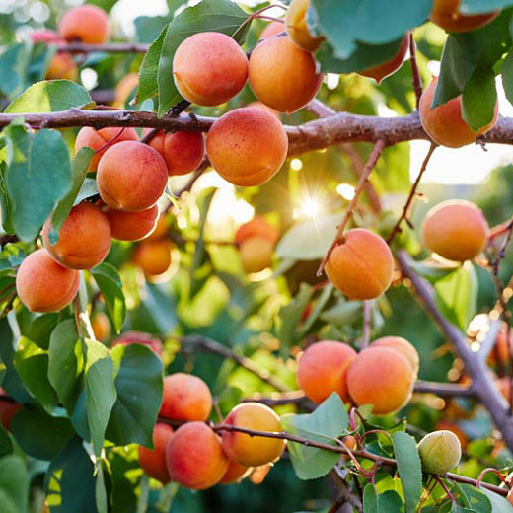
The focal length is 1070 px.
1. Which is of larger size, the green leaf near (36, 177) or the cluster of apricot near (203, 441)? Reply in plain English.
The cluster of apricot.
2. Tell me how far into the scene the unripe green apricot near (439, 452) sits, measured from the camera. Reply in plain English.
Looks like 637 millimeters.
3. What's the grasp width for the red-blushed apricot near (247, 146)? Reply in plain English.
Around 46 millimeters, I'd say.
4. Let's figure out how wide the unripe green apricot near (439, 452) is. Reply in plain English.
Best guess: 26 millimeters.
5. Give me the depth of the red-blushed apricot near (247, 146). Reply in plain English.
About 628 millimeters from the camera.
